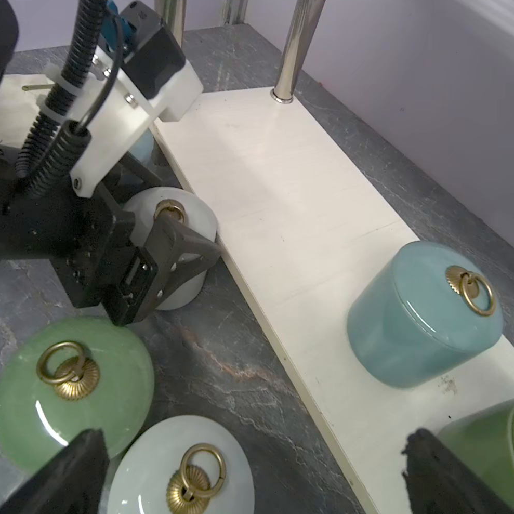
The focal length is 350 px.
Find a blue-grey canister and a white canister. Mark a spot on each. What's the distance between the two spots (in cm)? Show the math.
Blue-grey canister: pixel (426, 319), depth: about 20.6 cm
White canister: pixel (146, 205), depth: about 23.8 cm
Offset in the image plane: about 18.7 cm
Depth offset = 23.8 - 20.6 = 3.2 cm
Distance = sqrt(offset in the image plane^2 + depth offset^2) = sqrt(18.7^2 + 3.2^2) = 19.0 cm
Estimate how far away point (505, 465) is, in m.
0.180
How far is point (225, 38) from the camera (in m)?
0.647
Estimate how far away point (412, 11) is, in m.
0.497
